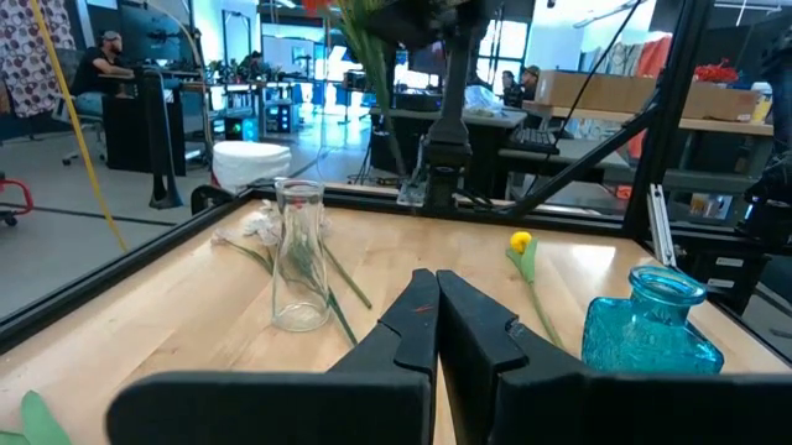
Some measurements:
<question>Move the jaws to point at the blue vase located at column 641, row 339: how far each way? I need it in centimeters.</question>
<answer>15.0cm to the right, 10.4cm down</answer>
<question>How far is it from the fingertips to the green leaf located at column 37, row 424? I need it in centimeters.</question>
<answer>32.7cm</answer>
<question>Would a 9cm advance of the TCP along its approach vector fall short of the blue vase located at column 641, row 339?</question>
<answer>yes</answer>
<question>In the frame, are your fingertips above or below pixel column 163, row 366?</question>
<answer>above</answer>
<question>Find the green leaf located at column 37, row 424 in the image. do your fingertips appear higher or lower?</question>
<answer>higher</answer>
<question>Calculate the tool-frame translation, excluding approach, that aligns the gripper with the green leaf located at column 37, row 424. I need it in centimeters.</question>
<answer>25.9cm to the left, 16.6cm down</answer>
